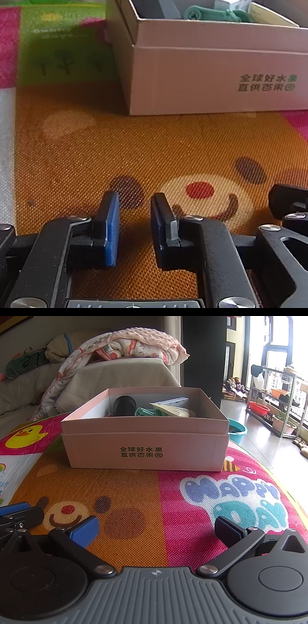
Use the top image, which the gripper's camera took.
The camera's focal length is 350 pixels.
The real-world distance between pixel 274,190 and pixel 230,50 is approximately 96 mm.
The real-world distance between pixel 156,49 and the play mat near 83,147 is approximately 74 mm.
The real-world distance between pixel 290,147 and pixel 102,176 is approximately 128 mm.
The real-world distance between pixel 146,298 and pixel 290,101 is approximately 190 mm.
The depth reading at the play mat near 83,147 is 210 mm.
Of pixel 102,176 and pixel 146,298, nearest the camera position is pixel 146,298.
